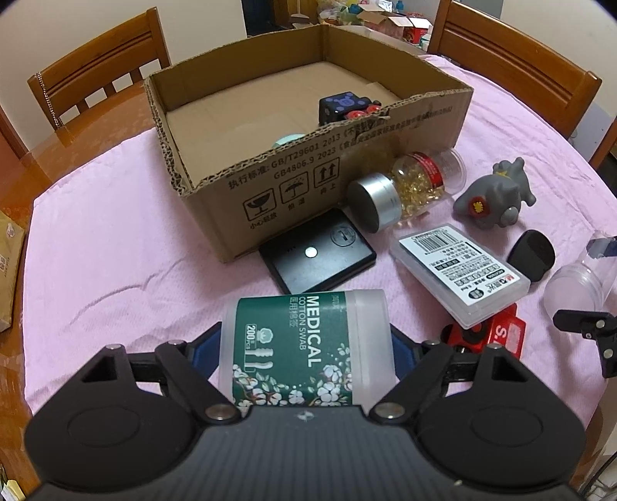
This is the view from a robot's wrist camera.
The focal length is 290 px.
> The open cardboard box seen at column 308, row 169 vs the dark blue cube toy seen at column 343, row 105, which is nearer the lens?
the open cardboard box
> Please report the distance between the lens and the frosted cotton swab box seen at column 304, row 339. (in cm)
Around 12.4 centimetres.
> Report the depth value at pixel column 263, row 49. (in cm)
About 29.2 centimetres from the camera.
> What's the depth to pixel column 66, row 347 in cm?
About 16.3 centimetres from the camera.
